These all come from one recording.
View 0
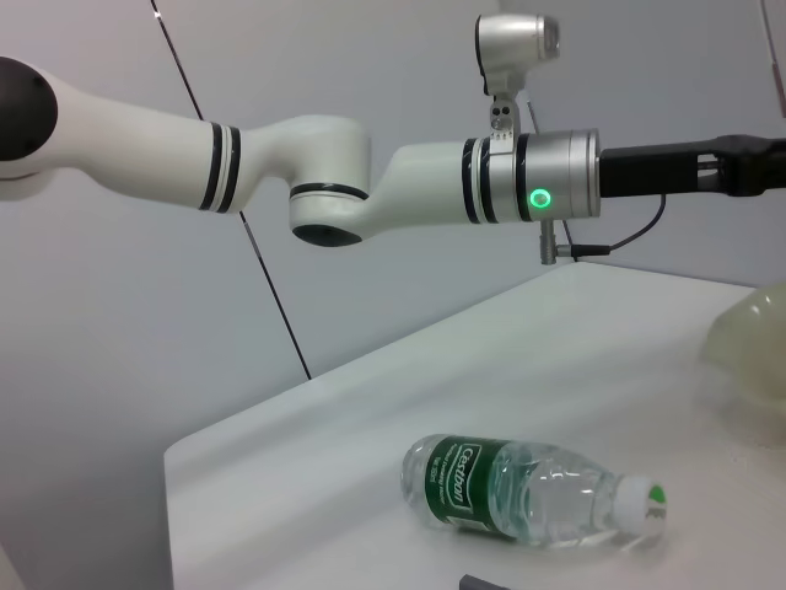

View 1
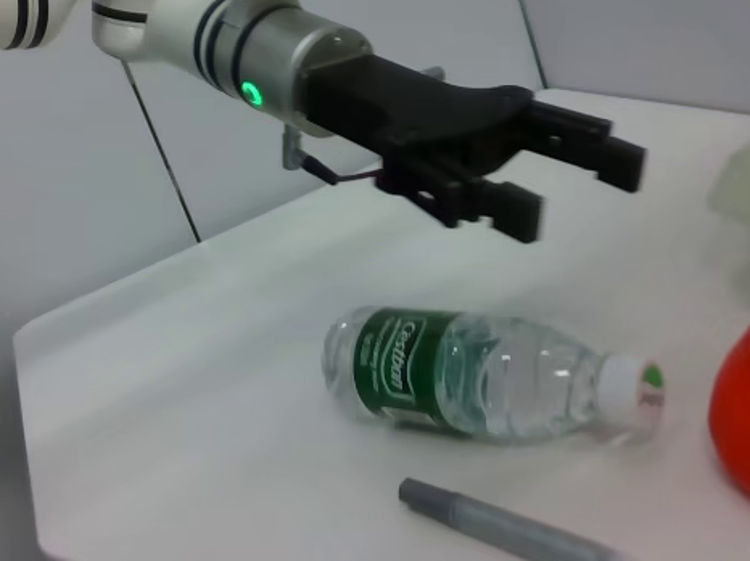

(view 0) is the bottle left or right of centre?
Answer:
right
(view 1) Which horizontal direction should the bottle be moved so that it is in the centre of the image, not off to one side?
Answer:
left
